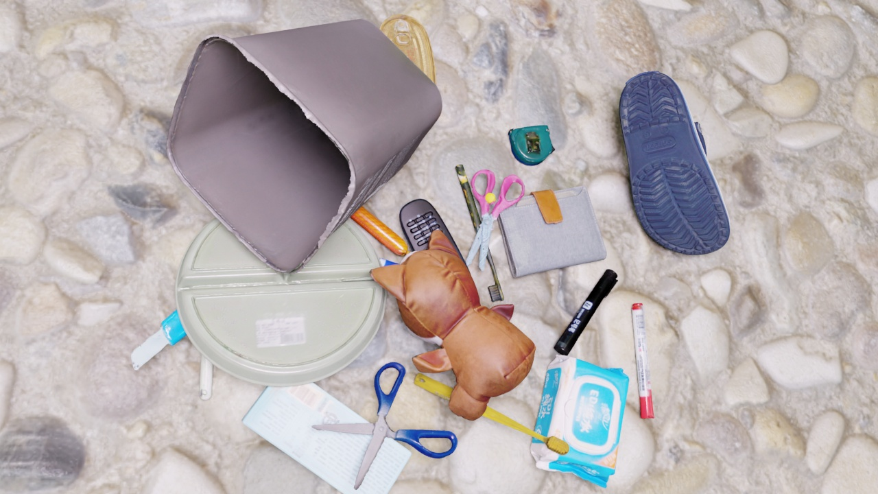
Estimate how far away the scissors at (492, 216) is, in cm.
78.9
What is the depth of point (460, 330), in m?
0.646
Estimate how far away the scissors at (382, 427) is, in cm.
67.8
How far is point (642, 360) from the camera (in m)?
0.794
